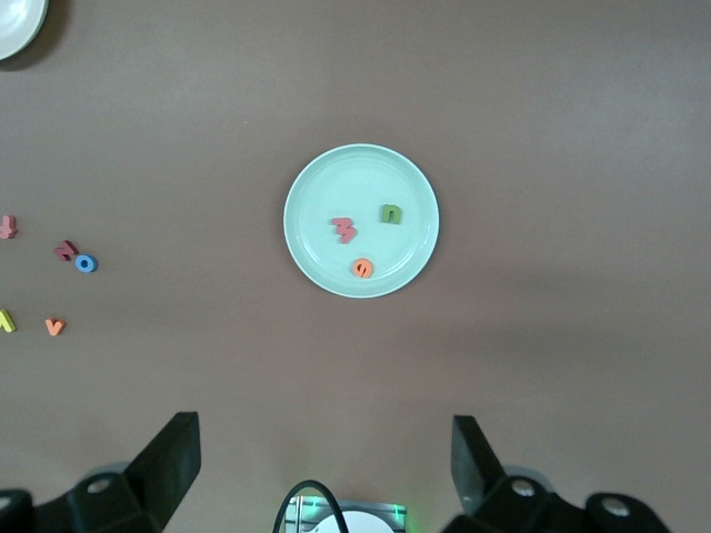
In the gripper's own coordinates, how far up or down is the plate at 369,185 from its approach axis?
up: 12.0 cm

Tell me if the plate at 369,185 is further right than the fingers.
yes

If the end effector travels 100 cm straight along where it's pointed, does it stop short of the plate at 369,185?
no

